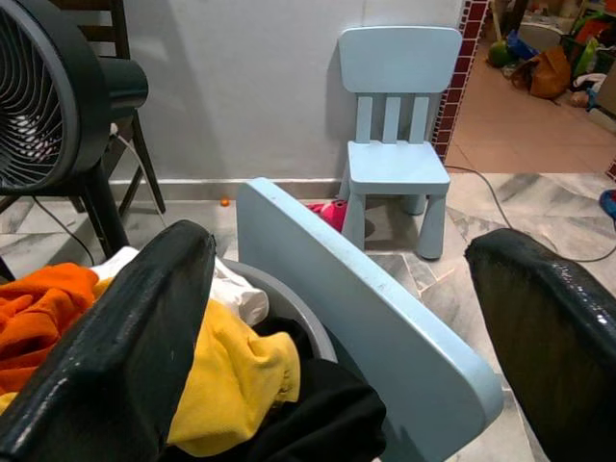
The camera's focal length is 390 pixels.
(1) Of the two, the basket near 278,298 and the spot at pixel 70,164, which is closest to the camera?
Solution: basket near 278,298
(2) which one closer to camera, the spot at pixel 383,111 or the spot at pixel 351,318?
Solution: spot at pixel 351,318
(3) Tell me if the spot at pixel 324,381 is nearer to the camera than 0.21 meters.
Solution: no
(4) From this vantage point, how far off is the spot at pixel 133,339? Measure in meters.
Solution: 0.060
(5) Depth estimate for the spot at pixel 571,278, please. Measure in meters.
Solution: 0.071
